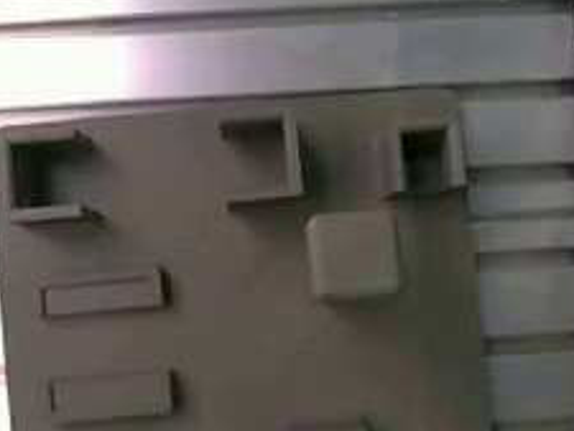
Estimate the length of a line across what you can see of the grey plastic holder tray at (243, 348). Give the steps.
Real size ≈ 21.5 cm
Edges: (7, 354), (477, 311)
Size in the image = √((477 − 7)² + (354 − 311)²) = 472 px
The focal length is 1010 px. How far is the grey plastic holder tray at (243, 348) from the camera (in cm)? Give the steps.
Depth = focal length × real size ÷ size in the image = 1010 × 21.5 ÷ 472 = 46.0 cm
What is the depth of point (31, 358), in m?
0.457
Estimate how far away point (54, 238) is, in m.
0.461
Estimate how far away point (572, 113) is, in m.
0.475
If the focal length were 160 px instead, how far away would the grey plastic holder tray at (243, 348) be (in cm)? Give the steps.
Depth = focal length × real size ÷ size in the image = 160 × 21.5 ÷ 472 = 7.3 cm
